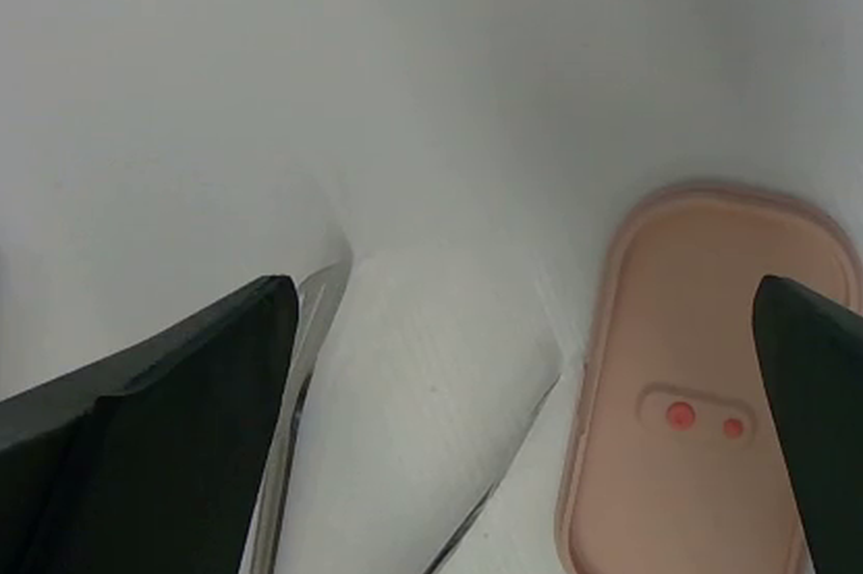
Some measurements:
Seen from the camera, the salmon-pink oval lunch box seen at [677, 529] lies at a depth of 33.8 cm.
The lateral move that lines the hand up with the salmon-pink oval lunch box seen at [677, 529] is 6.3 cm right.
